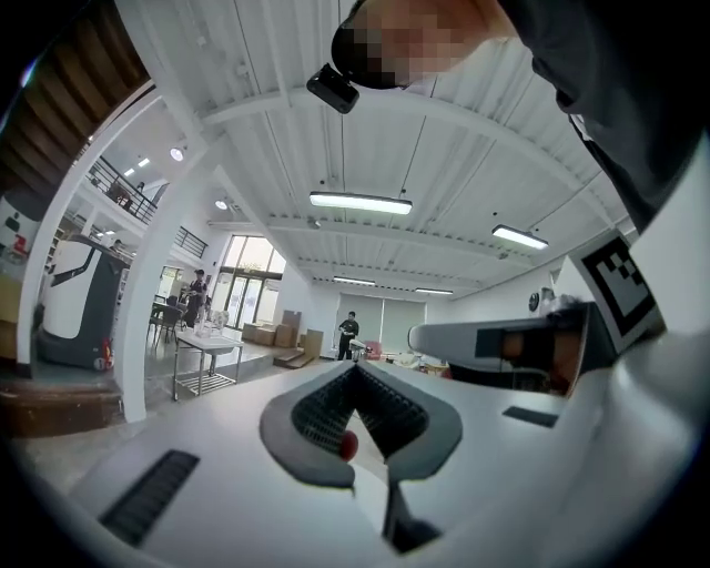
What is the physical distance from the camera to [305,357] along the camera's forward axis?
15.107ft

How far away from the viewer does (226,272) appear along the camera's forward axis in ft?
17.751

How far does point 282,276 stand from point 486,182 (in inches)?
223.26

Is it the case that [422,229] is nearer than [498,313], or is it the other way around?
[422,229]

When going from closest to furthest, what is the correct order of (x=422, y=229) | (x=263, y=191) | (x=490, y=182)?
(x=490, y=182)
(x=263, y=191)
(x=422, y=229)

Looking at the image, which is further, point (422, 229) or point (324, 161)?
point (422, 229)

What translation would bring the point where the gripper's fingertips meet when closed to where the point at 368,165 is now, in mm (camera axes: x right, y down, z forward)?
(158, -1282, 1480)

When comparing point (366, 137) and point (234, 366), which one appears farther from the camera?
point (234, 366)

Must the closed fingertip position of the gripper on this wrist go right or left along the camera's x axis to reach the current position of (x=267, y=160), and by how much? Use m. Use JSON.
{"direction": "left", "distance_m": 1.003}

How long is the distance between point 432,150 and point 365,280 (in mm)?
3586

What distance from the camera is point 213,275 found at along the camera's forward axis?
5.237 metres

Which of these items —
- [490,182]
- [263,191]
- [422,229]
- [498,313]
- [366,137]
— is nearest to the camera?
[366,137]

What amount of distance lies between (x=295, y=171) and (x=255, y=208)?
932 millimetres

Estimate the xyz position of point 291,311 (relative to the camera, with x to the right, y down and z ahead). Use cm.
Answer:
(-202.1, 102.1, 519.6)

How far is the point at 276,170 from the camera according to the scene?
5.648 ft

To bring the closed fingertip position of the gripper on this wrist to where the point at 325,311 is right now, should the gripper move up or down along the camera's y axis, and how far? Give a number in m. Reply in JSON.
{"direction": "down", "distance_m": 0.949}

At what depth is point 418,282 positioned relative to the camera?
4.333 metres

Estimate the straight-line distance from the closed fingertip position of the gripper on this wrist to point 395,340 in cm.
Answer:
559.9

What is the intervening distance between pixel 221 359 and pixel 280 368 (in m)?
1.615

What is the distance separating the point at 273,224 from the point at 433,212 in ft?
8.268

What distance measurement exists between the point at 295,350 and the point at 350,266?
3098 mm

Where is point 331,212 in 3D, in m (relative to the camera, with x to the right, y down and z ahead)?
(-0.339, -1.030, 2.433)

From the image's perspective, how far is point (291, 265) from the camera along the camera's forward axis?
4106 millimetres

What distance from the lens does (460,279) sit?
14.068 feet

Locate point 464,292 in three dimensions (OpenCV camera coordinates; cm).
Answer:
(364.8, 41.1, 490.8)

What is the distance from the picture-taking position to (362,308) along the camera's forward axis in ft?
17.377

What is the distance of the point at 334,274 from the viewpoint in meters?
4.662
